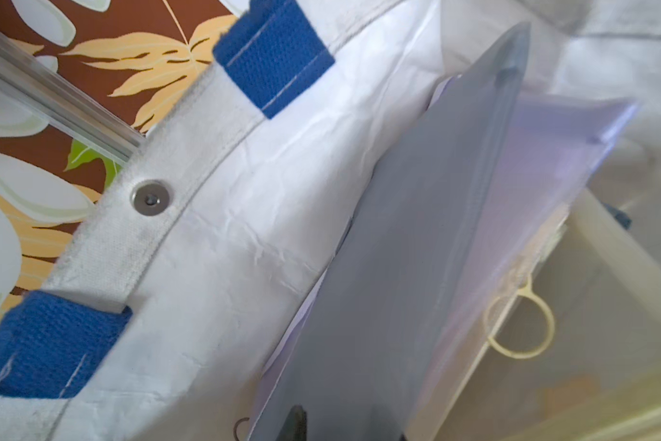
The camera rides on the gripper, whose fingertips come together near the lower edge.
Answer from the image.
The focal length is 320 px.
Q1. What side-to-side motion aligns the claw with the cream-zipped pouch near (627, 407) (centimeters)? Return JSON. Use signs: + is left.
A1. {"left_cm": -7.4}

